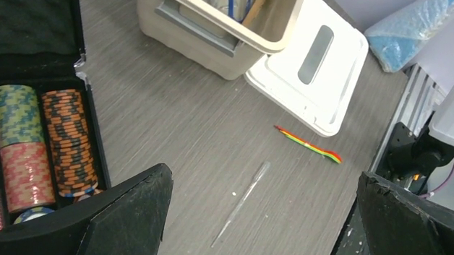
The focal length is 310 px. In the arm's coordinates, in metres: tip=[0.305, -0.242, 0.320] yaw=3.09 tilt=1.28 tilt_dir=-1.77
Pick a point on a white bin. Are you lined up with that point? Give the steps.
White bin: pixel (226, 46)
Going straight down, the gripper lands at: (163, 230)
Offset right in the image ~ 0.034 m
Offset up in the image ~ 0.219 m
Image right, in the arm's axes = (cos(yaw), sin(yaw)) = (cos(3.09), sin(3.09)) = (-0.999, 0.052)
Image up, in the arm's axes = (-sin(yaw), cos(yaw)) = (-0.052, -0.999)
Move = offset right * image right + offset up * image up = 0.034 * (-0.999, 0.052) + 0.219 * (-0.052, -0.999) = (-0.045, -0.217) m
New position = tip + move = (0.305, -0.242) + (-0.045, -0.217) = (0.260, -0.459) m
Distance to move = sqrt((-0.045)**2 + (-0.217)**2) = 0.222 m
Lined up (within 0.02 m)? 0.222 >= 0.02, so no
